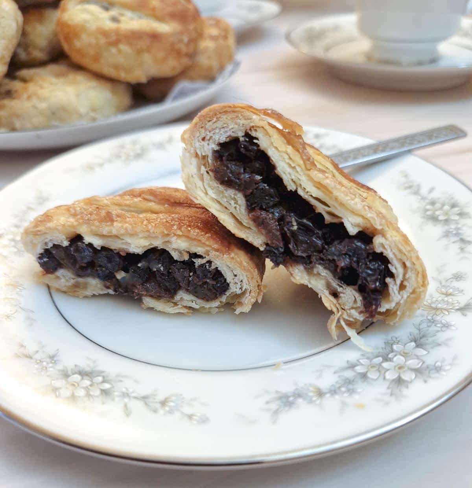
**Question:** Check: the golden brown crust located at (314, 191) nearer than 10 centimetres to camera?
**Answer:** nope

**Question:** Give me the range from the camera to the spot at pixel (382, 312). No need to be exact. Spell it out.
**Answer:** twenty-four centimetres

**Question:** How far into the scene is the spot at pixel (157, 296), counting from the camera? No need to be exact. Spell it out.
**Answer:** twenty-five centimetres

**Question:** 10 centimetres: is the dark currant filling located at (137, 270) farther than that from the camera?
**Answer:** yep

**Question:** How far is the spot at pixel (83, 240) from me, looking through this camera? No need to be exact. Spell it out.
**Answer:** twenty-five centimetres

**Question:** In this picture, how far from the camera is the spot at pixel (34, 258)? No need to be exact. Spell it out.
**Answer:** twenty-six centimetres

